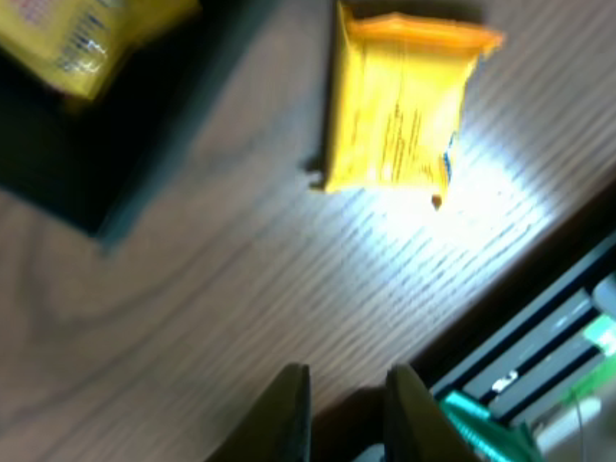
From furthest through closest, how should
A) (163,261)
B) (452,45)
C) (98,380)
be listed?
(98,380) > (163,261) > (452,45)

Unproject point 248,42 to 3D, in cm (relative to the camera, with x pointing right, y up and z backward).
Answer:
(-2.3, 7.3, -18.1)

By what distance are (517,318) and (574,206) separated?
5.9 centimetres

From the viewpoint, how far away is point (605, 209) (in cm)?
20.7

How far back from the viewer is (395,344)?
0.822ft

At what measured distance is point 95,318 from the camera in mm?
247

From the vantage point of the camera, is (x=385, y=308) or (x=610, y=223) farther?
(x=385, y=308)

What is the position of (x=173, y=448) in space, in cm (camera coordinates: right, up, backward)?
(-8.1, -13.2, -29.3)

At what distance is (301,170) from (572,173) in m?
0.122

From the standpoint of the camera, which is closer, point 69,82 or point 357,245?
point 69,82

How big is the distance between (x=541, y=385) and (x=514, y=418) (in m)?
0.026

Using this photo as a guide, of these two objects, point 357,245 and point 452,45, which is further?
point 357,245

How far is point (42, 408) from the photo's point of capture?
0.913 feet

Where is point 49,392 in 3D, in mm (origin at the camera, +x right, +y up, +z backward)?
(-143, -90, -272)

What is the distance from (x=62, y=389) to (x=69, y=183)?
176mm

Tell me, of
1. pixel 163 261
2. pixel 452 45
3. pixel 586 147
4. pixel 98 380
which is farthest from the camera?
pixel 98 380

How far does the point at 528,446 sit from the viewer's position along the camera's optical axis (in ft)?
0.831

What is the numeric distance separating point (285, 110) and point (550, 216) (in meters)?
0.132

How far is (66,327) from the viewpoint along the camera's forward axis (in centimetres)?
25.0

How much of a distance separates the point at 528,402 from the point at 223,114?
216 millimetres

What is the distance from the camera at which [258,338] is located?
25.1cm

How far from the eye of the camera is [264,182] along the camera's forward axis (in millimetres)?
208

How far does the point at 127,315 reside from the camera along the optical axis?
0.246 meters
